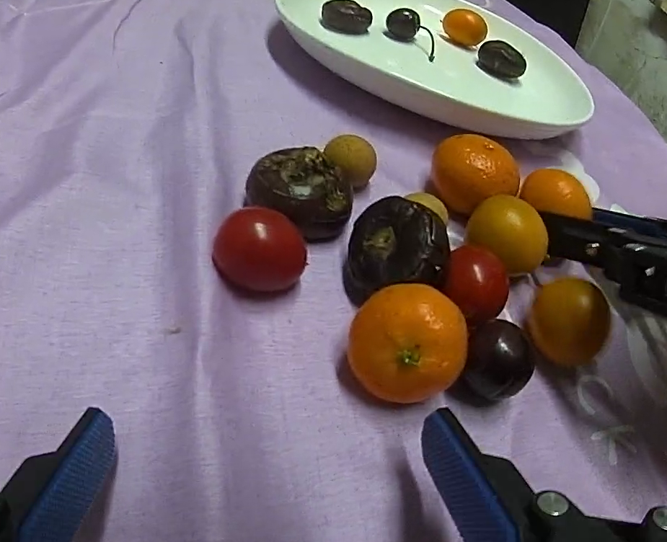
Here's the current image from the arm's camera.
How far is point column 547, row 29 from where the picture was taken? Round it.
approximately 48 cm
How far is point column 501, row 159 from where the picture was taken? Round it.
approximately 20 cm
How far is point column 513, row 184 from where the picture was taken? Round it.
approximately 19 cm
How far is point column 575, row 203 from where the picture was taken? Round it.
approximately 18 cm
How far is point column 190, row 512 from where the picture was taken? Round it.
approximately 10 cm
How far is point column 306, row 86 from where the picture was taken? Round it.
approximately 26 cm
6 cm: is point column 89, row 381 farther than that from the camera?
yes
